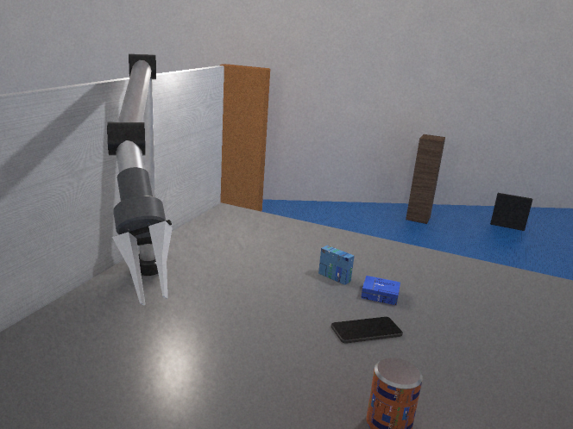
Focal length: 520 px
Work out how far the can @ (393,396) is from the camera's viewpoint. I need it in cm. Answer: 81 cm
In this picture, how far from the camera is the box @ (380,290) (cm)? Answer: 124 cm
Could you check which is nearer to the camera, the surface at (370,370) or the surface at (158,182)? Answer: the surface at (370,370)
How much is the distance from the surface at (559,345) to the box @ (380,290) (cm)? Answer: 38 cm
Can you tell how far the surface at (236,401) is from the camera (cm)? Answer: 89 cm
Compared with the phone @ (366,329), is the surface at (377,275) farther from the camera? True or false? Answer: true
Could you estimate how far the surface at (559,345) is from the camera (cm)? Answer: 114 cm
